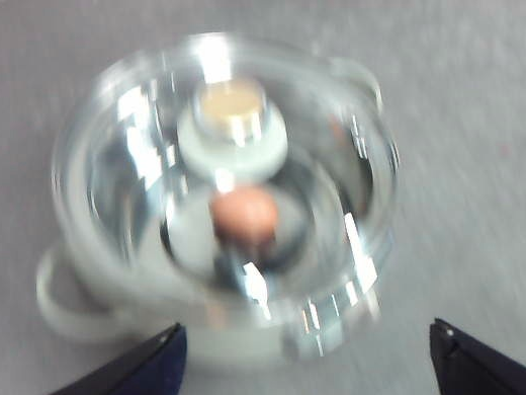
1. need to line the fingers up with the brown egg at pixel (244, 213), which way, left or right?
left
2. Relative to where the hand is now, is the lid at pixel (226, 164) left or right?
left
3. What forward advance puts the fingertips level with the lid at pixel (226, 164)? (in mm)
173 millimetres
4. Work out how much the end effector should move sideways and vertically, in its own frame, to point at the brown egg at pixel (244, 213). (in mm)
55 millimetres to the left and 41 millimetres down
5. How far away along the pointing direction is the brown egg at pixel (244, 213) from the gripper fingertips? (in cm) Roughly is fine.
26 centimetres
